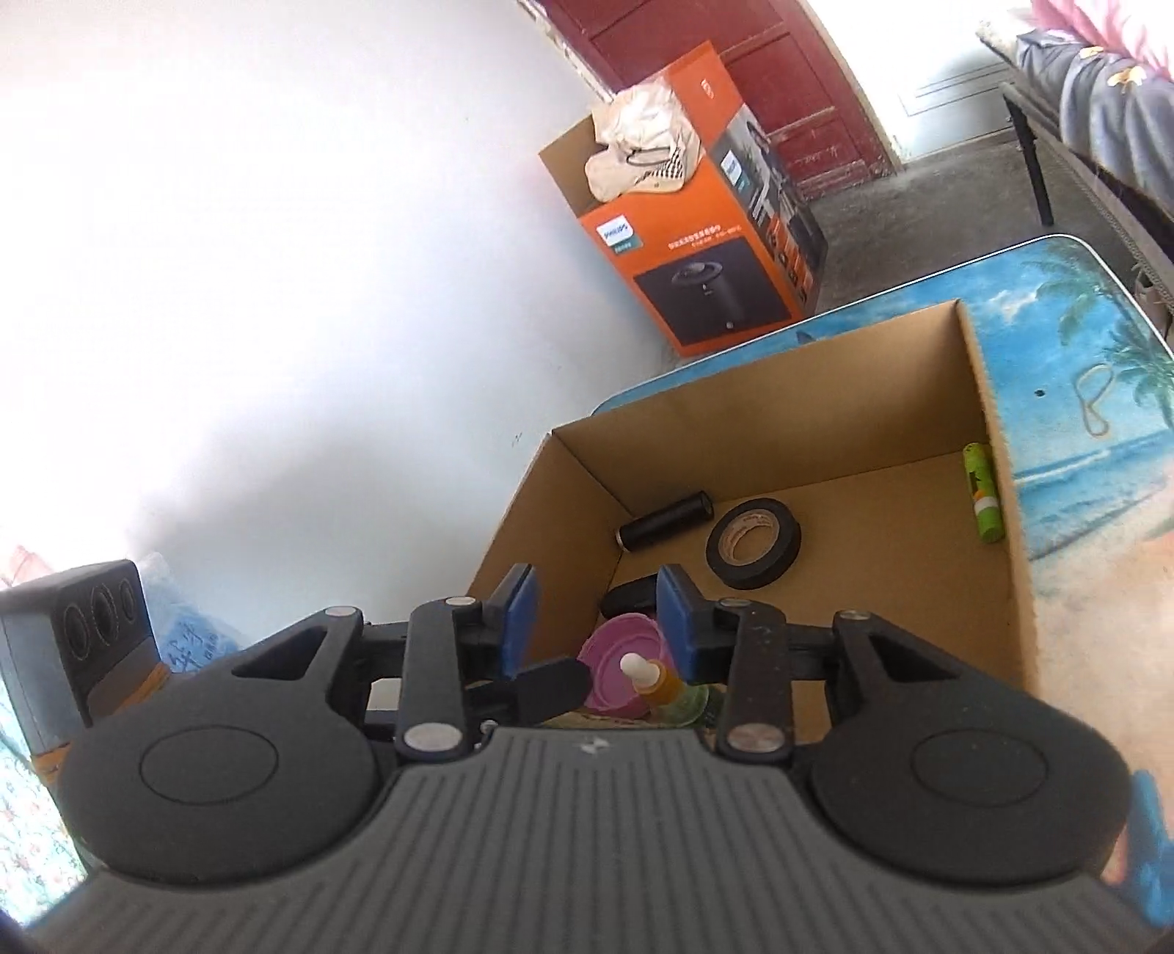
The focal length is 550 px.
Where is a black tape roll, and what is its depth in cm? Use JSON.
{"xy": [752, 571], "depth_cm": 33.9}
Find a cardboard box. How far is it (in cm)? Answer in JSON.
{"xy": [723, 260], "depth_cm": 129.4}
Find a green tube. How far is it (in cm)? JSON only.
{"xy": [984, 492], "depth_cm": 25.8}
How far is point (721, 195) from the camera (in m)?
1.15
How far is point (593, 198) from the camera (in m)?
1.41
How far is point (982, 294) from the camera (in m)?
0.38
